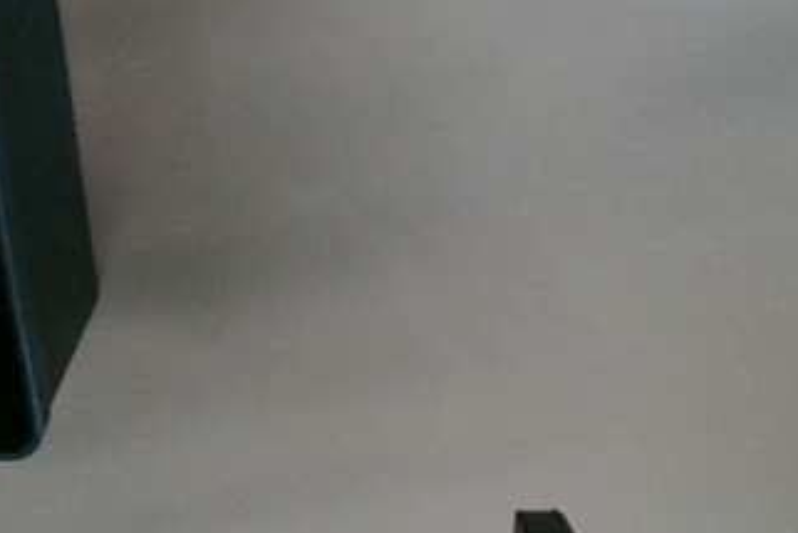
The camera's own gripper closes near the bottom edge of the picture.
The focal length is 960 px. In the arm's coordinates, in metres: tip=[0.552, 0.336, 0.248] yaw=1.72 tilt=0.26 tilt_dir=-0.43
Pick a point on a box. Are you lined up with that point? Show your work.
Box: pixel (30, 177)
Spot straight below the gripper: (352, 127)
Gap right in the image ≈ -0.106 m
Gap up in the image ≈ 0.002 m
Image right, in the arm's axes = (cos(yaw), sin(yaw)) = (cos(1.72), sin(1.72)) = (-0.149, 0.989)
Image up, in the arm's axes = (-sin(yaw), cos(yaw)) = (-0.989, -0.149)
Move = gap right × image right + gap up × image up = -0.106 × (-0.149, 0.989) + 0.002 × (-0.989, -0.149) = (0.014, -0.105) m
New position = tip + move = (0.552, 0.336) + (0.014, -0.105) = (0.566, 0.231) m
Length of the move = √(0.014² + (-0.105)²) = 0.106 m
Lined up (within 0.02 m)? 0.106 ≥ 0.02, so no
